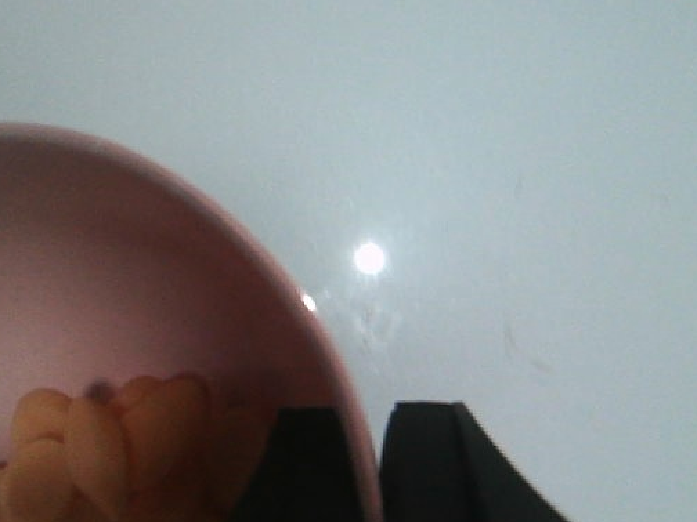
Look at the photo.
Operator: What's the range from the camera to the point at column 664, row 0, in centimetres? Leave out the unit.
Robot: 48.4
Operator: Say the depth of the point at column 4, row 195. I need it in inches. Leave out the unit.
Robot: 4.8
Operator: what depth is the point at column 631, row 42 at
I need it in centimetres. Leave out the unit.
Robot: 46.2
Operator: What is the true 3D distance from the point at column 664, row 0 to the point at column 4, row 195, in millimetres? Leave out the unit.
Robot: 491
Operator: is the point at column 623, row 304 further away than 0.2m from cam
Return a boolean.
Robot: true
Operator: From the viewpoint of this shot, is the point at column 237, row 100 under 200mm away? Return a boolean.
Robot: false
